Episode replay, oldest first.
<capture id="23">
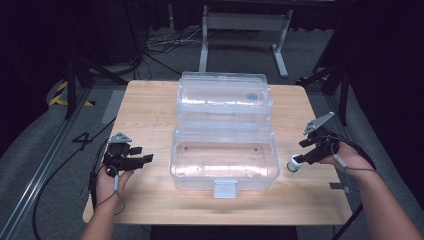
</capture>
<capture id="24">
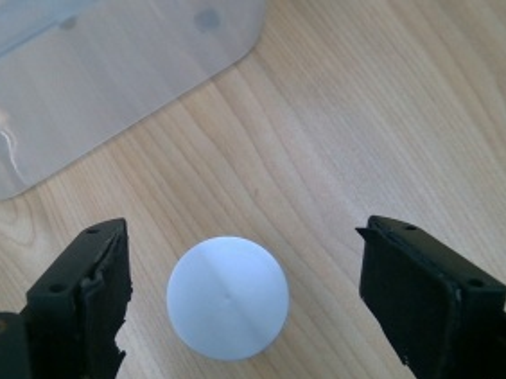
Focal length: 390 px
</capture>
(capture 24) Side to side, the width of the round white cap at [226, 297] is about 4 cm.
